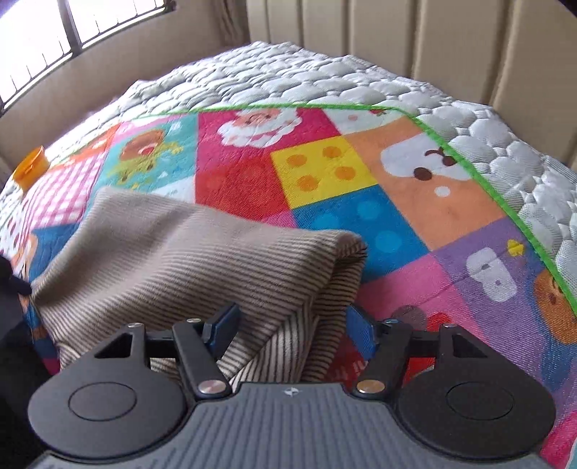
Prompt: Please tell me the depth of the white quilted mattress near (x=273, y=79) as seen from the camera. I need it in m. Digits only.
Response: 0.481

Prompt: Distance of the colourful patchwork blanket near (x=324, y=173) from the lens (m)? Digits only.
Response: 0.282

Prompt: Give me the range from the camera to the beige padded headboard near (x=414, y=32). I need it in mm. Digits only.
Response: 366

